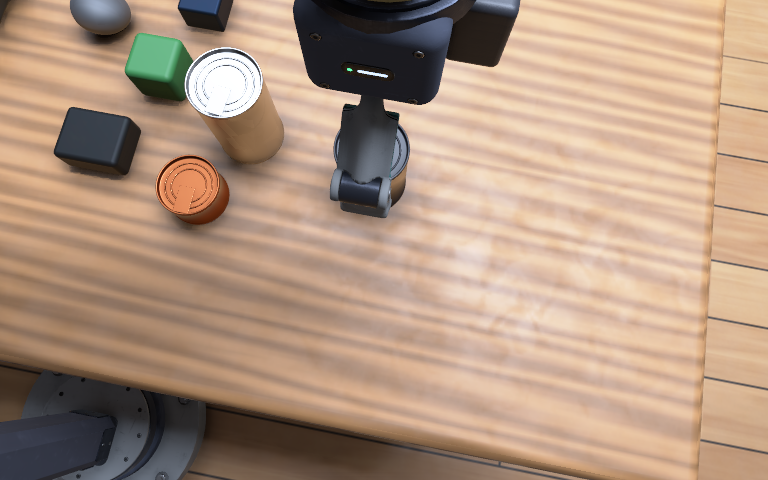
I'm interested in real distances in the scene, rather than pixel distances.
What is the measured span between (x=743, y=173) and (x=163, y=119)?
1.293m

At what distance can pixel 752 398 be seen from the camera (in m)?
1.174

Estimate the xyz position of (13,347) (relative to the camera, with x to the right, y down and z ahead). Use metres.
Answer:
(-0.325, 0.094, 0.485)

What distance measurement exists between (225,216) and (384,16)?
0.378 m

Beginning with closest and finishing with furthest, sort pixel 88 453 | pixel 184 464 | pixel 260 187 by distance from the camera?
pixel 260 187 → pixel 88 453 → pixel 184 464

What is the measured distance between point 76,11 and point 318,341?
38.4 cm

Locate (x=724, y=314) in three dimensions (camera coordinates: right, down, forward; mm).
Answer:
(747, 163, 1214)

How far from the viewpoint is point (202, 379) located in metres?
0.479

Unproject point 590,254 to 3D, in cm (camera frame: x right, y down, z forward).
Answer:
(18.9, 1.3, 50.6)

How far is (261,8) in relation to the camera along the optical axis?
562 millimetres

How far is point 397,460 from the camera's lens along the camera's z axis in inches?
44.96

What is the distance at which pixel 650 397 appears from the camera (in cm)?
47.8

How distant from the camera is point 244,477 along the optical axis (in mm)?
1133

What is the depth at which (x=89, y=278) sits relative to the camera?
0.499 meters

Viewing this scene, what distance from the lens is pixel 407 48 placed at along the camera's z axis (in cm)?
17.6

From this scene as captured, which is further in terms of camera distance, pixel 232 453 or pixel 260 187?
pixel 232 453

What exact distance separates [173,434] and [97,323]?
0.714 m

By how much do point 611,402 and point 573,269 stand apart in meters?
0.119

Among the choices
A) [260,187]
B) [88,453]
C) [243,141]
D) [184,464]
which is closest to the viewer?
[243,141]

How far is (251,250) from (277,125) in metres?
0.116

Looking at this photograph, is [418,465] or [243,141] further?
[418,465]

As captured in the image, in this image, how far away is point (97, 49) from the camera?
21.68 inches

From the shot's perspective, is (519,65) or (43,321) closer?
(43,321)
